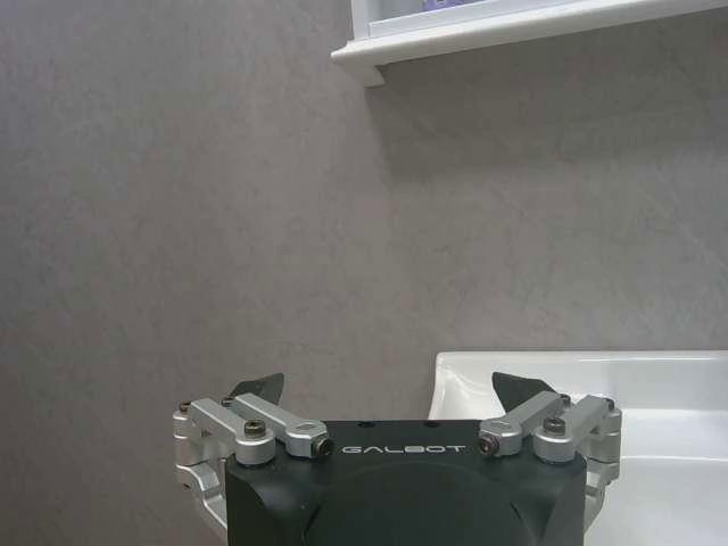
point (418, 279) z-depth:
60.5 cm
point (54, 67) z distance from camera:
67.2 cm
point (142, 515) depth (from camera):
82.6 cm
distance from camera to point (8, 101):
70.7 cm
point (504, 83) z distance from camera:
52.8 cm
